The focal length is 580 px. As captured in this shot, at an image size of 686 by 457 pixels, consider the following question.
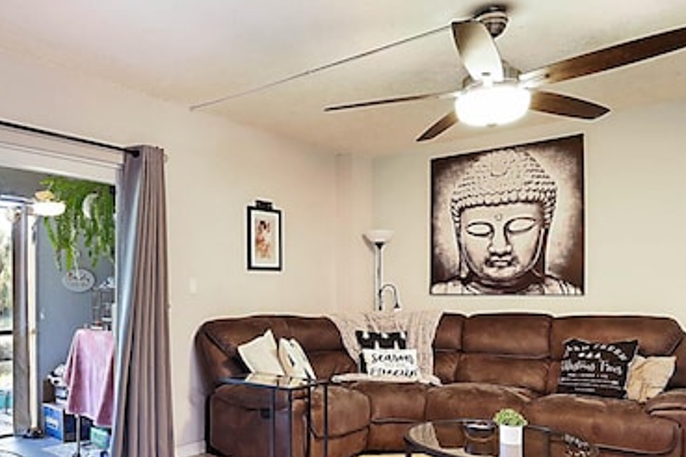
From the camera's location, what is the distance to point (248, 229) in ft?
15.6

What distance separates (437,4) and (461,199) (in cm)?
279

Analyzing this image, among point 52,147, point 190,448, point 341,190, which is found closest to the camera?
point 52,147

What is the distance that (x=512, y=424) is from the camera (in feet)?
9.64

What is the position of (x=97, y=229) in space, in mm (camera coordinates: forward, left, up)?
(3674, 1642, 0)

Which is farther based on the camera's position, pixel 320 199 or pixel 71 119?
pixel 320 199

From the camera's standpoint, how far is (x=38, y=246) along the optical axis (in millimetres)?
3358

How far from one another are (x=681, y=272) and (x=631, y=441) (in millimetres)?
1549

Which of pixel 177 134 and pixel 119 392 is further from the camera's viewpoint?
pixel 177 134

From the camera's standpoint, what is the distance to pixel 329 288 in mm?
5707

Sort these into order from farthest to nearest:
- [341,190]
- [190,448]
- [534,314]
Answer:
[341,190] → [534,314] → [190,448]

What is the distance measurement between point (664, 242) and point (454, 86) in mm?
1995

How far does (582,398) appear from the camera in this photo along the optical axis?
400 centimetres

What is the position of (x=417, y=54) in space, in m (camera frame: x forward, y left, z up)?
(3.54, -0.39, 0.98)

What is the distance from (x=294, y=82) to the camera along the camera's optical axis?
388 centimetres

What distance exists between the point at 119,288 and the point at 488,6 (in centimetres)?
262

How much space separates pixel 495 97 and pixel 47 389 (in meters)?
3.07

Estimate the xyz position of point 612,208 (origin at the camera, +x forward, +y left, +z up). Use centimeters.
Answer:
(492, -203, 12)

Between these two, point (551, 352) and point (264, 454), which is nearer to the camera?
point (264, 454)

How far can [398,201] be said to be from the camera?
5.88 meters

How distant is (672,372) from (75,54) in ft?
14.0

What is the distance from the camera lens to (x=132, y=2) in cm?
269

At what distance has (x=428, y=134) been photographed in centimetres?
363
